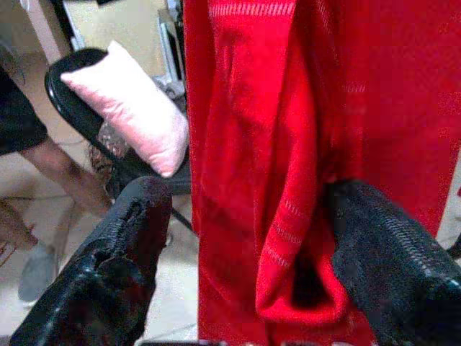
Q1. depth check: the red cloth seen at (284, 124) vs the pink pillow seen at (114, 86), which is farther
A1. Farther: the pink pillow

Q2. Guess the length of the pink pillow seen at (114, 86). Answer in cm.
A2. Estimated 34.5 cm.

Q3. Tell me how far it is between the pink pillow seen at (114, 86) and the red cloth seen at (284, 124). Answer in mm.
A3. Best guess: 788 mm.

